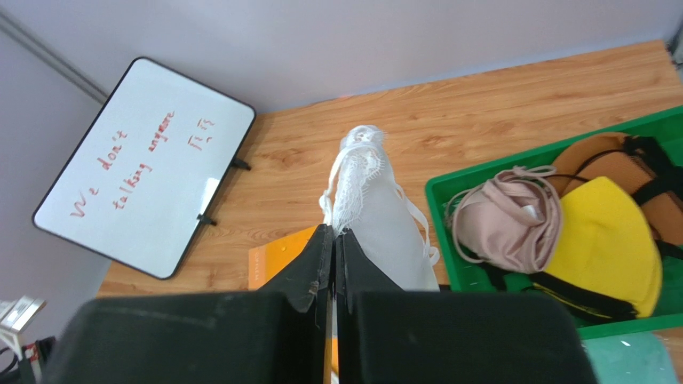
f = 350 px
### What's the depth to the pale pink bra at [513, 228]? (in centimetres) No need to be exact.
44 centimetres

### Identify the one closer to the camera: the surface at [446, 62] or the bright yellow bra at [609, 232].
the bright yellow bra at [609, 232]

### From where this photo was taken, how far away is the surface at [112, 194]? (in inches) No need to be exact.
28 inches

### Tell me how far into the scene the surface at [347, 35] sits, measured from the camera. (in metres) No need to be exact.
0.64 metres

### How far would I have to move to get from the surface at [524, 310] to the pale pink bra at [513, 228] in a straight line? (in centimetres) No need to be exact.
46 centimetres

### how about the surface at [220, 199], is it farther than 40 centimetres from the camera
yes

